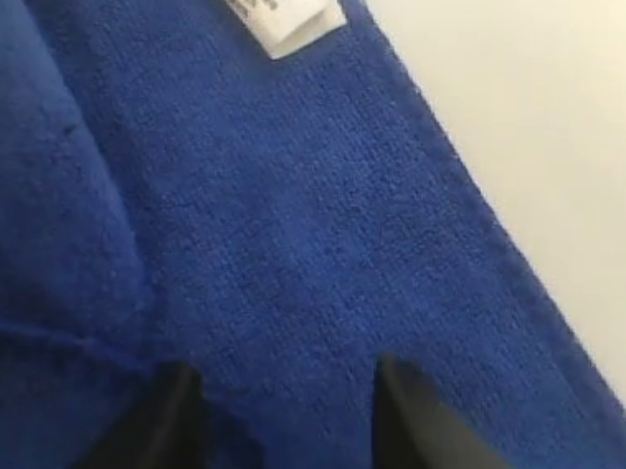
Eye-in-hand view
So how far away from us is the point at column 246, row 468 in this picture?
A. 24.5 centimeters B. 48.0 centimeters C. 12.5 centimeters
C.
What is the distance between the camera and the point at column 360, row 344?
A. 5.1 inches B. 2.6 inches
A.
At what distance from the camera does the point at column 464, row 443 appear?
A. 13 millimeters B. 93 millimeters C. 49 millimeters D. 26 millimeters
B.
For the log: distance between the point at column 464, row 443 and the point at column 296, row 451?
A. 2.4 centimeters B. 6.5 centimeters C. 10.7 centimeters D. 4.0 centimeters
D.
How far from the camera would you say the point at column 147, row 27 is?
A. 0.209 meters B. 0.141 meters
B.
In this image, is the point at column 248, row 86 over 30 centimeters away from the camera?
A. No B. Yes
A.
